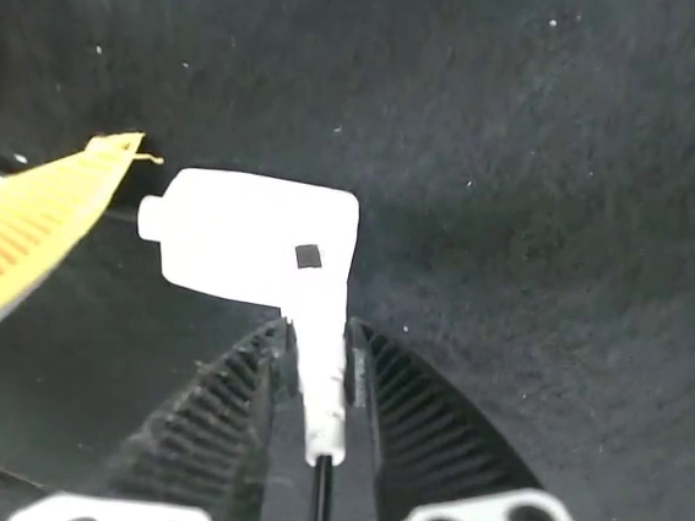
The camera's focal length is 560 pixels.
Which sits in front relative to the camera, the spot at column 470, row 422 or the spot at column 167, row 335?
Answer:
spot at column 470, row 422
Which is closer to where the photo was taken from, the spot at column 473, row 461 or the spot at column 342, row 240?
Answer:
spot at column 473, row 461
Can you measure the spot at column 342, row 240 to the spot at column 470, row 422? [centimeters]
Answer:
5.6
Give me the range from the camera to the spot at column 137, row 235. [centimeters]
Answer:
15.9
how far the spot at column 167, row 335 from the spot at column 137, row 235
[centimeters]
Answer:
3.7
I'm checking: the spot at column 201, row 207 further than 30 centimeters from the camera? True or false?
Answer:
False
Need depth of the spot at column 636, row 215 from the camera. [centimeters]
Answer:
14.6
